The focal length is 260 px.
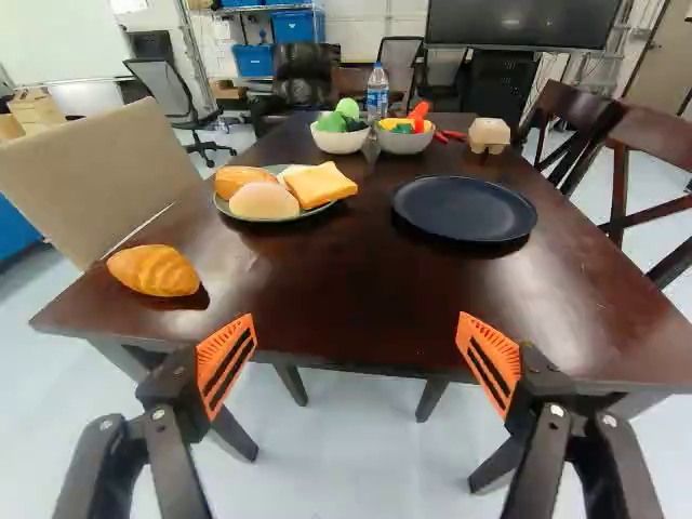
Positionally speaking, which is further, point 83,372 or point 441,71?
point 441,71

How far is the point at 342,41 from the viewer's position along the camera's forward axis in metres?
3.15

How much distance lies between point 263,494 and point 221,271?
0.74 m

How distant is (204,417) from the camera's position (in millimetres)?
120

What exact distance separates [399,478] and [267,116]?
9.318ft

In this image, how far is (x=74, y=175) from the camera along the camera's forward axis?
21.34 inches

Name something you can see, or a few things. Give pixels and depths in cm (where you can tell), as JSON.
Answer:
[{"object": "empty dark plate", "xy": [465, 209], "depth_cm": 48.5}, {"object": "croissant", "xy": [154, 271], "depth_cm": 31.1}, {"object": "television", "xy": [519, 21], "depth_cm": 241.1}, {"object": "water bottle", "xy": [377, 91]}, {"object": "dark wooden dining table", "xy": [325, 292], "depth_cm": 33.3}, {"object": "beige armchair", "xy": [93, 172], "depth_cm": 57.5}]

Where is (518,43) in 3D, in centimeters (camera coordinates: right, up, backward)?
(163.7, 227.0, -253.1)

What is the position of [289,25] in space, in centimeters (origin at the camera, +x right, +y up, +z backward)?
(-67.7, 245.6, -255.3)

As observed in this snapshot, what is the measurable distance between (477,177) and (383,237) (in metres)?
0.34

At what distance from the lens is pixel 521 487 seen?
3.14 inches

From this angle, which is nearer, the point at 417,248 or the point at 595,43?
the point at 417,248

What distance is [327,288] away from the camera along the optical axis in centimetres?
33.9

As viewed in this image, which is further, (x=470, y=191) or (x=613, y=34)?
(x=613, y=34)

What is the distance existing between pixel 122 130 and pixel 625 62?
4907 mm

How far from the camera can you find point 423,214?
46.7 cm

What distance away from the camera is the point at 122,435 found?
0.324 ft

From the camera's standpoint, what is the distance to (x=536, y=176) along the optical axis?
0.61 meters
